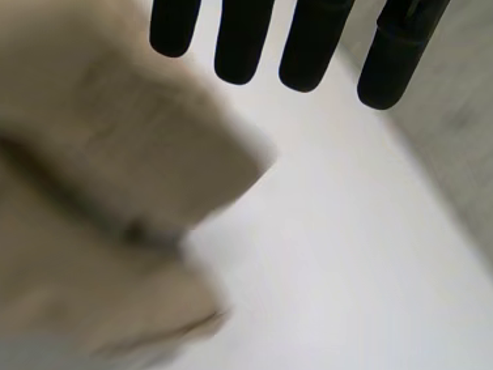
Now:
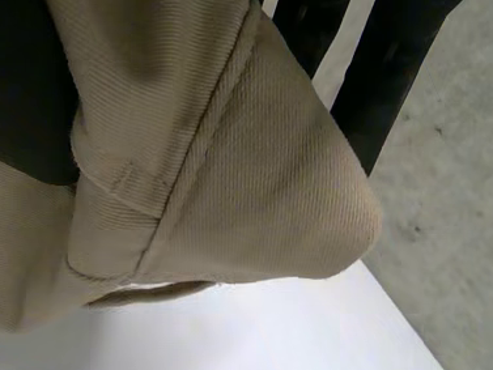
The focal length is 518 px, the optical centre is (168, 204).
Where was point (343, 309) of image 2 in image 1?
[389, 191]
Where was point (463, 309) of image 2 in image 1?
out of view
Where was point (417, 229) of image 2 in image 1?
[466, 116]
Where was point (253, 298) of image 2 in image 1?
[310, 173]
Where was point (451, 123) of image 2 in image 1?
out of view
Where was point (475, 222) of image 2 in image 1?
out of view
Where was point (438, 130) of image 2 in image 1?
out of view
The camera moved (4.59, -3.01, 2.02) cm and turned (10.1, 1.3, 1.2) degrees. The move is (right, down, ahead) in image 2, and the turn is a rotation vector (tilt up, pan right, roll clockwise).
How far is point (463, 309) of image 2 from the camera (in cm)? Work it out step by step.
Same point in image 1: out of view, so can't triangulate
Depth ≈ 58.6 cm
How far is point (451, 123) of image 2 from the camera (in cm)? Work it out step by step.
Same point in image 1: out of view, so can't triangulate
Depth ≈ 57.5 cm
